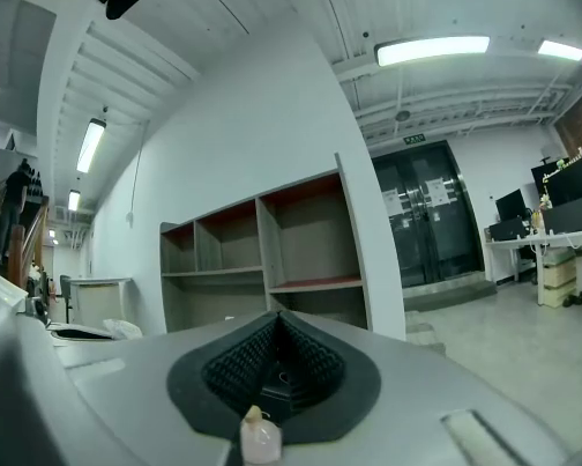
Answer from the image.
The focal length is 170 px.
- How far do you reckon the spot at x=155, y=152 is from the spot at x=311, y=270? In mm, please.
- Roughly 1650 mm in a straight line.
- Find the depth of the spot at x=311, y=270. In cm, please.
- I'd say 55.4 cm.
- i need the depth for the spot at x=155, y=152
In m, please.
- I'd say 1.211 m.
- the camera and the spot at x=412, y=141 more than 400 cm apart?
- No.
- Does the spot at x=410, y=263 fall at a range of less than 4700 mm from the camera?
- Yes.
